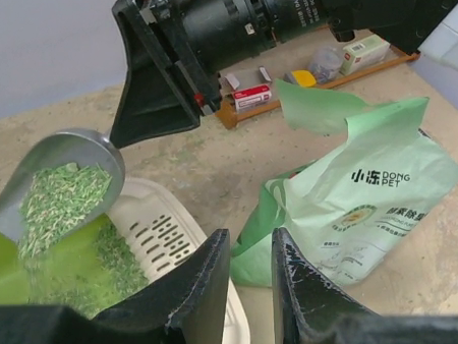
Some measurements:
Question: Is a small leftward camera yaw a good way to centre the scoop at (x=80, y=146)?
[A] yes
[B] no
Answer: A

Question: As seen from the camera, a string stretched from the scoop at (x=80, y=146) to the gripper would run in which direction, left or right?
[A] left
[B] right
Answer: B

